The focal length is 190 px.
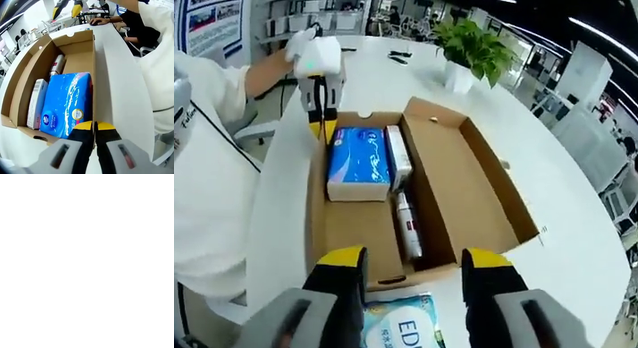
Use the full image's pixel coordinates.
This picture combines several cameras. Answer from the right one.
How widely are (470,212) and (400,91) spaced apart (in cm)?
52.5

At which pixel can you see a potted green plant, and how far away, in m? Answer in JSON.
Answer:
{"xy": [469, 49], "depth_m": 0.579}

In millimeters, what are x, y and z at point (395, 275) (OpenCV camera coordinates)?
(-16, 148, 247)

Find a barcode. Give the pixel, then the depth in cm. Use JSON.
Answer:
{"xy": [399, 157], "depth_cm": 31.3}

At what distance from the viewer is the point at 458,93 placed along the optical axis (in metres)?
0.751

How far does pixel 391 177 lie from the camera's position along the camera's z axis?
32.5 centimetres

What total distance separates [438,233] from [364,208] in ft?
0.454

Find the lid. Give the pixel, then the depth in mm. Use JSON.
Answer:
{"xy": [469, 183], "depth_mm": 304}

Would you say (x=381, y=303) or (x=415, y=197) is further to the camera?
(x=415, y=197)

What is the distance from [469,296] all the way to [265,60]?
0.521 m

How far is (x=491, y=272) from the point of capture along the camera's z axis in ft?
0.256

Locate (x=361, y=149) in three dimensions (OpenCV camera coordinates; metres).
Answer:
(-0.076, -0.043, 0.319)

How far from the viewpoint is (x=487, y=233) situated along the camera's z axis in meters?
0.248

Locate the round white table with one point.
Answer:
(563, 241)

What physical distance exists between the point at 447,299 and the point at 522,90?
5590mm

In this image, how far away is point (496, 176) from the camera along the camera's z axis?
12.86 inches

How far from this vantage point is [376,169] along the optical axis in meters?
0.299

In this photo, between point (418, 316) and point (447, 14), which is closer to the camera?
point (418, 316)

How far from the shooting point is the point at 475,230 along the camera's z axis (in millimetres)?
240

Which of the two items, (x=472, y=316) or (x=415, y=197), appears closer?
(x=472, y=316)

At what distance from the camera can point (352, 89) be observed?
58.0cm
